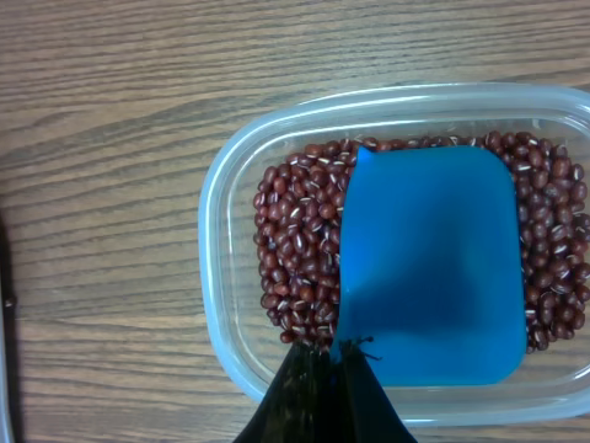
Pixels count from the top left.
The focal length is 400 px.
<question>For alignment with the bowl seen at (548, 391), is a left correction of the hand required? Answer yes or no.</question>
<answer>No.</answer>
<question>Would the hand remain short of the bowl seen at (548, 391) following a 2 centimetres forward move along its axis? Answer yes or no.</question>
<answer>Yes.</answer>
